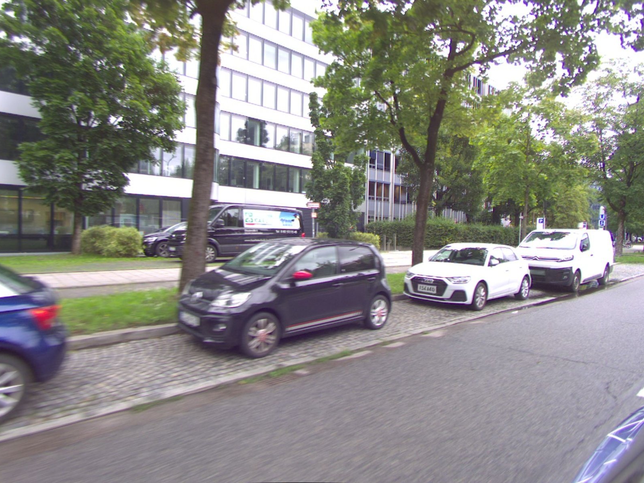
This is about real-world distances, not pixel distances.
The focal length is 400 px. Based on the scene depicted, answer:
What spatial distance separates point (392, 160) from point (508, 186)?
26684 mm

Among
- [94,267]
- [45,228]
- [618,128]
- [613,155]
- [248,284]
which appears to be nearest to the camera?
[248,284]

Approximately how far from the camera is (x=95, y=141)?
61.3 ft

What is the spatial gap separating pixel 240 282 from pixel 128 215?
21.3 meters

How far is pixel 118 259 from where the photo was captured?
15.2m

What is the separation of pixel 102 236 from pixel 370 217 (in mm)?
27706

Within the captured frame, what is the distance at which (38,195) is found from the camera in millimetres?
20133

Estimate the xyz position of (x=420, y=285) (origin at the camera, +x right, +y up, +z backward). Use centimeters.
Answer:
(219, -95, -906)

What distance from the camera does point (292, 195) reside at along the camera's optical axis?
1319 inches

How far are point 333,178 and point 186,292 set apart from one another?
2256 centimetres

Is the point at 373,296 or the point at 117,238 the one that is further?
the point at 117,238

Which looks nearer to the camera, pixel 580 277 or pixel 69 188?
pixel 580 277

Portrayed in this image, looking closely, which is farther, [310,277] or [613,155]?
[613,155]

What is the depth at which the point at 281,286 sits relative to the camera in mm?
5272

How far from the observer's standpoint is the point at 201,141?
22.9ft

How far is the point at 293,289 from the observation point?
5.38m

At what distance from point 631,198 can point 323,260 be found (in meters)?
30.9

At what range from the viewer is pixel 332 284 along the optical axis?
5.82m

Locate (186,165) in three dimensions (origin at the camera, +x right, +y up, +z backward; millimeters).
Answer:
(-10327, 5602, -29848)

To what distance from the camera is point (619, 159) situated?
1187 inches

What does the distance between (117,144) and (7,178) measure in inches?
292

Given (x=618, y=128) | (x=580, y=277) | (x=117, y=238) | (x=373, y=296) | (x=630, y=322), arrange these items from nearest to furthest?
(x=373, y=296), (x=630, y=322), (x=580, y=277), (x=117, y=238), (x=618, y=128)

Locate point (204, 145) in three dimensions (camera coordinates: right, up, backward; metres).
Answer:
(-2.09, 1.64, -6.98)
